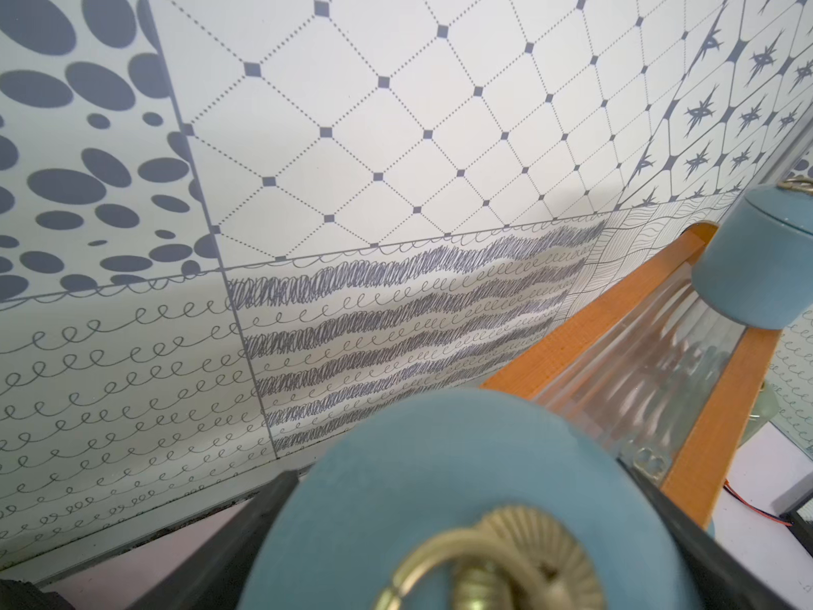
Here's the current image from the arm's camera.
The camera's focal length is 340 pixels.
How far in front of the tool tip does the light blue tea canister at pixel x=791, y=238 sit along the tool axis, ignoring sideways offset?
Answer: Something like 145 mm.
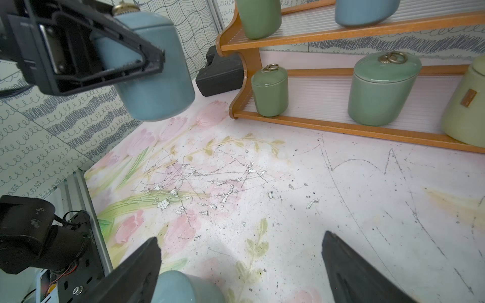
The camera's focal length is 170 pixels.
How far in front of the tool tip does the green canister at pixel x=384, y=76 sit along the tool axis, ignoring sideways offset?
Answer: Something like 196 mm.
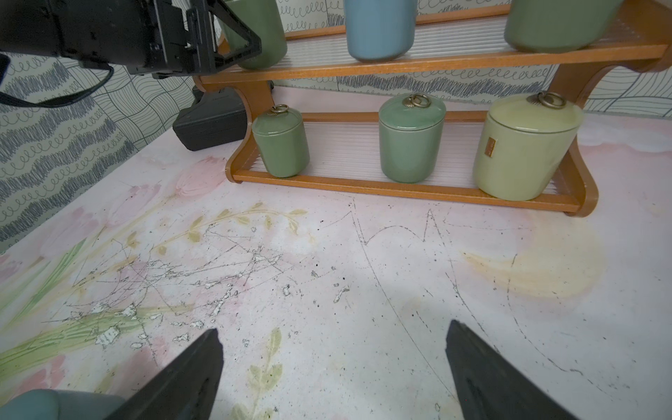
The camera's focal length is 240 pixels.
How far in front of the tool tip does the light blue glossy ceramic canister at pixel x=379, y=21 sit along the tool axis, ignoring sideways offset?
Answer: Something like 214 mm.
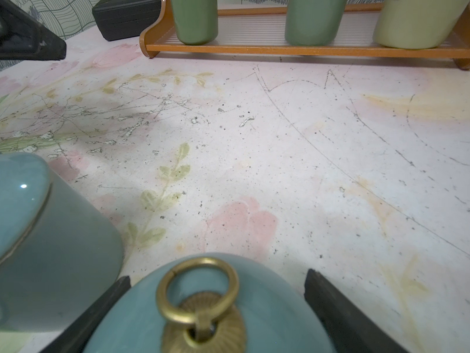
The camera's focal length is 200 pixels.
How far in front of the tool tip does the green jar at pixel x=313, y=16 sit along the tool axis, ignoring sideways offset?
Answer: Something like 270 mm.
